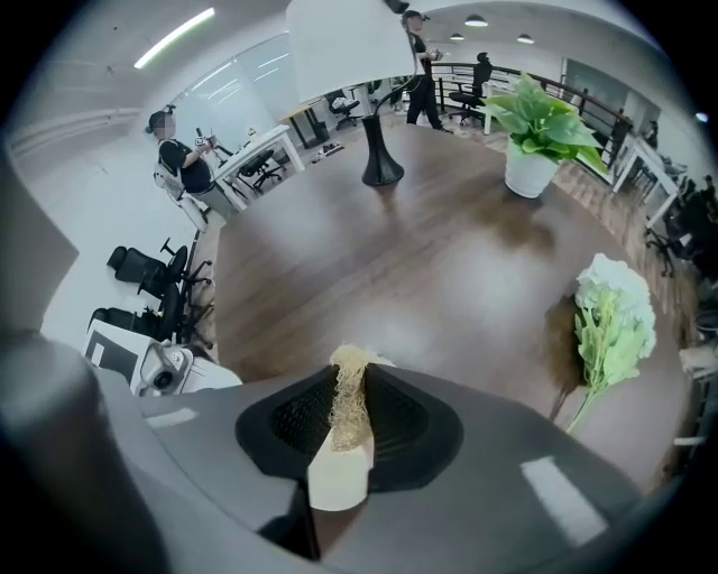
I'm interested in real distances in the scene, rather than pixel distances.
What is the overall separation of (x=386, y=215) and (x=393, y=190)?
0.254 feet

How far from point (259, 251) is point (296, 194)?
0.19 m

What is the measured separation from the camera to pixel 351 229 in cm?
28.9

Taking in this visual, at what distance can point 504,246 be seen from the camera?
19.9 centimetres

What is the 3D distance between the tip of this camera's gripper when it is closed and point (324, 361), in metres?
0.11

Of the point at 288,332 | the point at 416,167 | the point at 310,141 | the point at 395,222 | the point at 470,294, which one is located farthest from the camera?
the point at 310,141

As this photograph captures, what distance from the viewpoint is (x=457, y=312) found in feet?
0.60

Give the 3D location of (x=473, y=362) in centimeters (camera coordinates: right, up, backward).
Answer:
(12.9, -8.8, -15.4)

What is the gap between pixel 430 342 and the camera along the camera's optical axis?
17.8 cm

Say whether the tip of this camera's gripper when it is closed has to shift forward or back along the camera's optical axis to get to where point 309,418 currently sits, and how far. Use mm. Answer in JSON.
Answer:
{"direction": "back", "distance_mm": 35}

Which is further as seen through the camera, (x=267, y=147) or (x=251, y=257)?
(x=267, y=147)

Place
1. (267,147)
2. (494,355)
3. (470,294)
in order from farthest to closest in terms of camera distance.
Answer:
(267,147) → (470,294) → (494,355)

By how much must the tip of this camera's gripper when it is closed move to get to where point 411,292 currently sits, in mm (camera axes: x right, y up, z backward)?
(77, 41, -105)

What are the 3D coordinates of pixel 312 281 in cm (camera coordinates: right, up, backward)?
(-6.8, 0.1, -26.1)

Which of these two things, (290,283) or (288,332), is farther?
(290,283)

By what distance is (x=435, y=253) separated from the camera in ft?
0.74

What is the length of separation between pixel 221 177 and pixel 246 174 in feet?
3.99

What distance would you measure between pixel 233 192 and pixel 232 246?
5.302ft

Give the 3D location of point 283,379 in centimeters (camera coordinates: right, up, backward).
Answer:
(-3.6, -4.8, -7.4)

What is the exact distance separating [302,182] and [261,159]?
8.407 feet

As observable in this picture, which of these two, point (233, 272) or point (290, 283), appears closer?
point (290, 283)

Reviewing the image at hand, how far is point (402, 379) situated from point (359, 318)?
13.8 cm

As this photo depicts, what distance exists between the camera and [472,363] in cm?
15.4

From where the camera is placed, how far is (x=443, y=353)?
0.553ft

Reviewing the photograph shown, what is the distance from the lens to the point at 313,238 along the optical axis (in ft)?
1.00

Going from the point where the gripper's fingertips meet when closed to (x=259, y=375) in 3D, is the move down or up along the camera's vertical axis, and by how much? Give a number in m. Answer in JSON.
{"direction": "down", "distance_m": 0.084}

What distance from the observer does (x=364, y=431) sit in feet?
0.31
